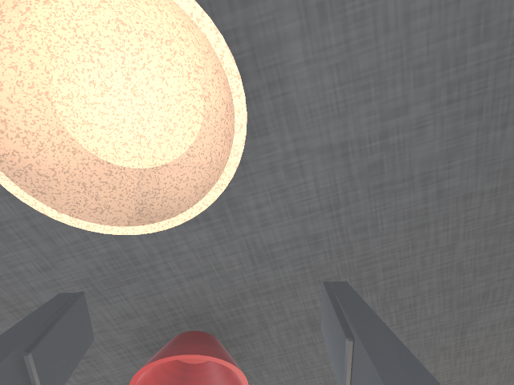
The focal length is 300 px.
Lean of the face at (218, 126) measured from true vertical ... 34°
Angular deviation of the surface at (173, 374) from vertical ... 33°
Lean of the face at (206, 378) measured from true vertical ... 33°
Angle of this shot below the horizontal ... 61°
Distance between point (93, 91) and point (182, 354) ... 17.1 cm
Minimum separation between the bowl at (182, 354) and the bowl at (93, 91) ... 10.6 cm
